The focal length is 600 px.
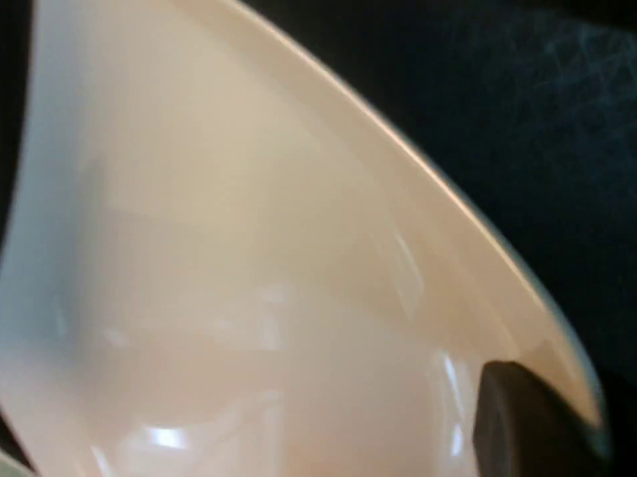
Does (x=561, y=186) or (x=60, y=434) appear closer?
(x=561, y=186)

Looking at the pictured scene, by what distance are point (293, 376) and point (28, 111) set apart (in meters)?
0.146

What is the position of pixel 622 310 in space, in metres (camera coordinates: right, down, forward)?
(0.088, 0.021, 0.175)

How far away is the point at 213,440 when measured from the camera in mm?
219

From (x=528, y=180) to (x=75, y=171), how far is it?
0.166 meters

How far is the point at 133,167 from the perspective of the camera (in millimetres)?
220

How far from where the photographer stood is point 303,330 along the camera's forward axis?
190 mm

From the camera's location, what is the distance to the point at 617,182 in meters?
0.170

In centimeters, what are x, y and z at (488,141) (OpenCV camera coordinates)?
(5.1, -2.9, 18.0)

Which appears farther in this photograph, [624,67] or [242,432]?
[242,432]

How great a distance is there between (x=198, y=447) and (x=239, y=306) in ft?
0.192

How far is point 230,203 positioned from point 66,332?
0.341ft

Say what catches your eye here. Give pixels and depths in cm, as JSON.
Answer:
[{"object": "tray", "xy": [614, 165], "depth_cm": 16.9}, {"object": "plate", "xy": [251, 265], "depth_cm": 20.3}]

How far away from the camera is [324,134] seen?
0.175 meters

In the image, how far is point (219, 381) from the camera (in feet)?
0.711

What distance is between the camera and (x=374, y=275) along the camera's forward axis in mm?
169

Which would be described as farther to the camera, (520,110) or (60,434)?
(60,434)

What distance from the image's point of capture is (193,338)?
0.222 meters
